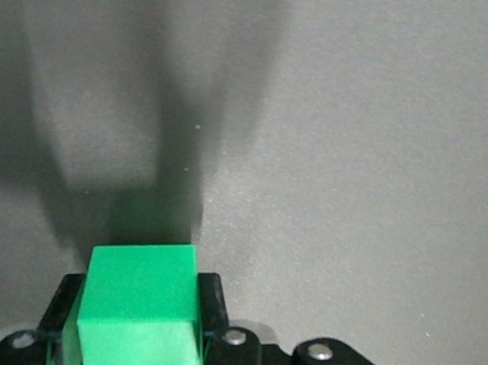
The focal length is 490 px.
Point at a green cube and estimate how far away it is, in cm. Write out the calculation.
Position in the image: (139, 315)
Opposite edges: (78, 326), (198, 323)
Apparent size = sqrt((198 - 78)^2 + (326 - 323)^2) = 120 px
Physical size: about 3.3 cm
Depth = focal length * physical size / apparent size = 490 * 3.3 / 120 = 13.5 cm
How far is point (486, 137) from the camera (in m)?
0.159
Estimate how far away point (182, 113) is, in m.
0.152
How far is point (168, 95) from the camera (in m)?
0.149
